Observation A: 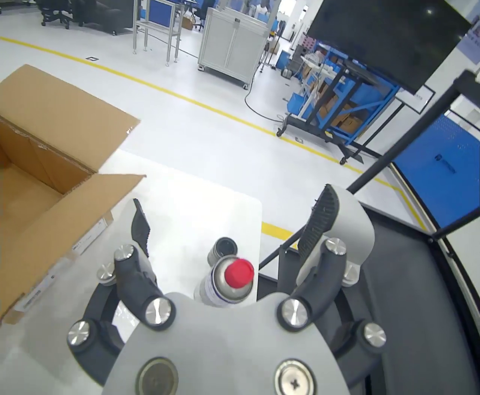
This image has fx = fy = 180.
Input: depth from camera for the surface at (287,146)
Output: Around 2.36 metres
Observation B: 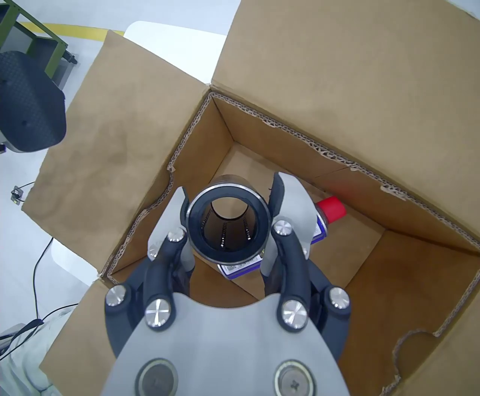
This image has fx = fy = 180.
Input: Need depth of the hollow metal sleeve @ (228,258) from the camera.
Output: Around 0.10 metres
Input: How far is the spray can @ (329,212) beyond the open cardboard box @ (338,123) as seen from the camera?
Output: Around 0.11 metres
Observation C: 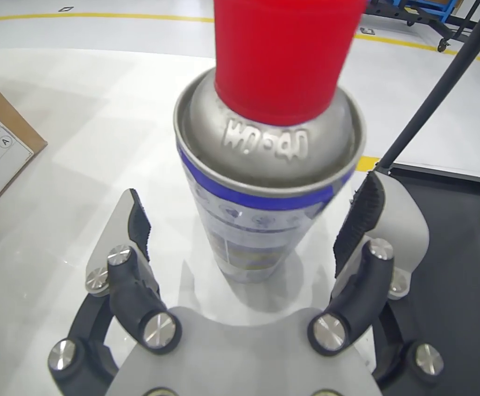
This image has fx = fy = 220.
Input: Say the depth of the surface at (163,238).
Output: Around 0.21 metres
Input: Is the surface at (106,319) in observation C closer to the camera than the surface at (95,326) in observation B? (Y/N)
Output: Y
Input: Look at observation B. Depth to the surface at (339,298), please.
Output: Around 0.07 metres
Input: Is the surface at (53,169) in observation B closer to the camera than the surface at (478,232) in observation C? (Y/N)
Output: Y
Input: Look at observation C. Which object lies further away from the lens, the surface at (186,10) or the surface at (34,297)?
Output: The surface at (186,10)
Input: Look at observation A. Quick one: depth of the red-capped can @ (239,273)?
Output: Around 0.24 metres
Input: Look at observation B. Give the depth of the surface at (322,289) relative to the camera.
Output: Around 0.07 metres
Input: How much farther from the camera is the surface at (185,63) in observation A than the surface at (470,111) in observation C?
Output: 2.02 metres
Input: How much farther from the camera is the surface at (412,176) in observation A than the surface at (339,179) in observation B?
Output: 2.19 metres
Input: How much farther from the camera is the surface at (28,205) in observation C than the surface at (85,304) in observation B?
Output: 0.06 metres
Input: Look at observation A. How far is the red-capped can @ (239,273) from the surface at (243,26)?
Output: Around 3.79 metres
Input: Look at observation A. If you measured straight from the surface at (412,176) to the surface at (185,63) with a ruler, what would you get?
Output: Around 4.18 metres
